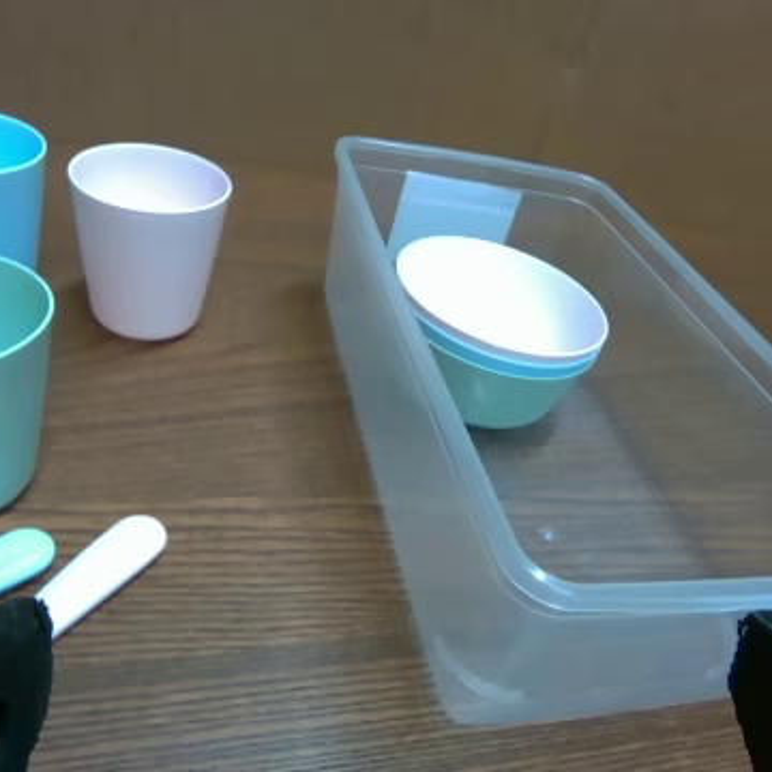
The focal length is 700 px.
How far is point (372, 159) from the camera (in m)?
0.407
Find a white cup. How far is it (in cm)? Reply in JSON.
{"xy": [149, 191], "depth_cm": 37.1}
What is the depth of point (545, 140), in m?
0.654
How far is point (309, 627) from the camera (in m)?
0.268
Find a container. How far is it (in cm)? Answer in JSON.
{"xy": [691, 502], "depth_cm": 36.2}
